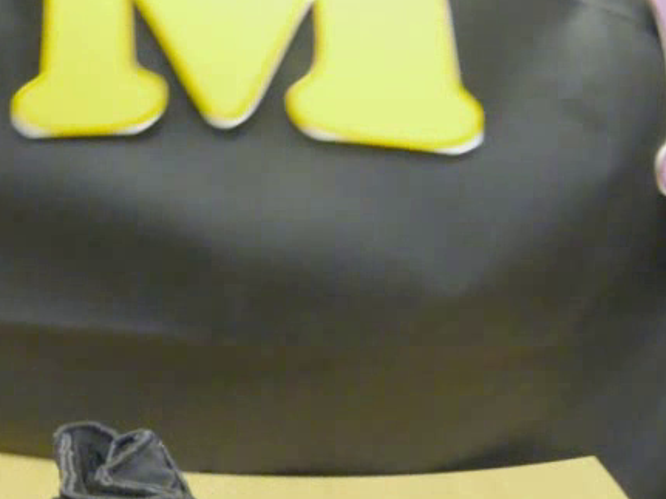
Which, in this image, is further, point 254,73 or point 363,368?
point 363,368

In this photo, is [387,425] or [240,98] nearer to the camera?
[240,98]

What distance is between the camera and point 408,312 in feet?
1.46

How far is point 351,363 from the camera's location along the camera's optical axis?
45.3cm

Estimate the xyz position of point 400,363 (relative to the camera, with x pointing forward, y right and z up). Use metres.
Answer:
(0.463, 0.070, -0.117)

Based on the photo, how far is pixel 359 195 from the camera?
16.14 inches

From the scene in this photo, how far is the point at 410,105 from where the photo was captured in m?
0.40

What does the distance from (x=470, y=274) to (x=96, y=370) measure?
0.36 metres

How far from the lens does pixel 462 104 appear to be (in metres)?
0.41

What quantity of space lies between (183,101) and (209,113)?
24 millimetres

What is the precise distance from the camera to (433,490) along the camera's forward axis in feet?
1.63

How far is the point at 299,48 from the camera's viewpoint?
38.1 centimetres

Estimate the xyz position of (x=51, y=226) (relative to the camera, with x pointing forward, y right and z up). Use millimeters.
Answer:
(364, -230, 27)

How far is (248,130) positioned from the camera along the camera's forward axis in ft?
1.26

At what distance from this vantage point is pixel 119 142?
366 mm

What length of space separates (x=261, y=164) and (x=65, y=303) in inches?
8.55

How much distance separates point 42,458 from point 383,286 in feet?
1.35

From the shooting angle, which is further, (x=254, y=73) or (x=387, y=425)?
(x=387, y=425)

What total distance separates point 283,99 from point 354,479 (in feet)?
1.42

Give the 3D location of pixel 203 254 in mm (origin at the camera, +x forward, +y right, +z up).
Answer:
(394, -105, -4)

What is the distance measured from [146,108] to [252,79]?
0.09 meters
